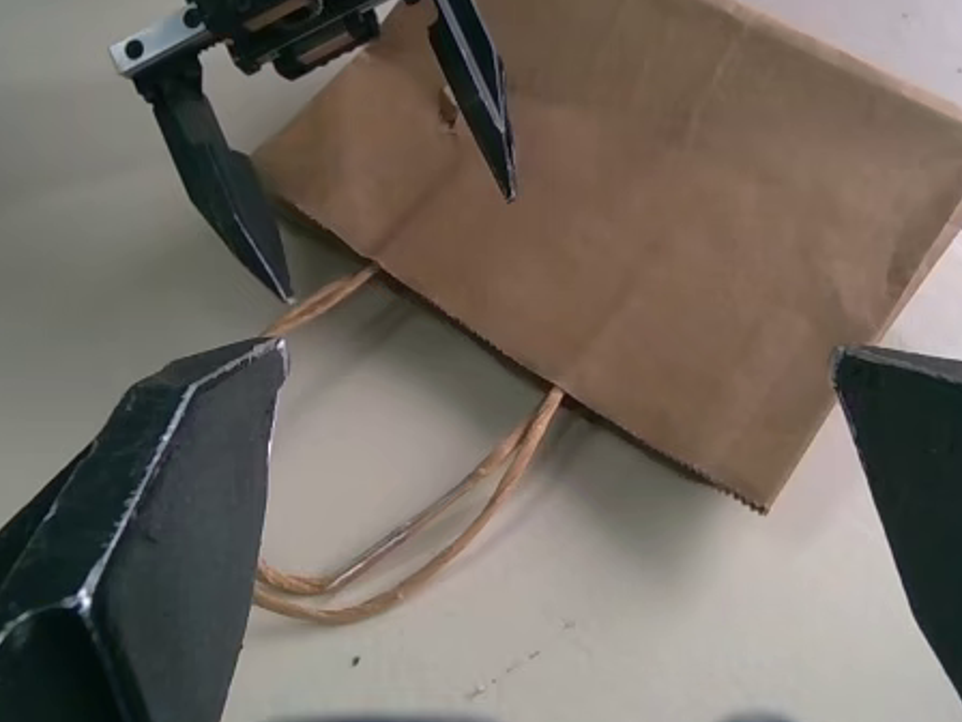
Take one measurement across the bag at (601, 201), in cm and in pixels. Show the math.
True size ≈ 13.8 cm
Edge pixels: (502, 354), (731, 3)
Apparent size = √((731 − 502)² + (354 − 3)²) = 419 px
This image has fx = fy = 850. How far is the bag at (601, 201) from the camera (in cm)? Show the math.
Depth = focal length × true size / apparent size = 850 × 13.8 / 419 = 28.0 cm
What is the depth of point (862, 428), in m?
0.098
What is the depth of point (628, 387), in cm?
24.6
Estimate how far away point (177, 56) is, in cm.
23.3
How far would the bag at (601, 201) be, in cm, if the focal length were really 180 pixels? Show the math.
Depth = focal length × true size / apparent size = 180 × 13.8 / 419 = 5.9 cm
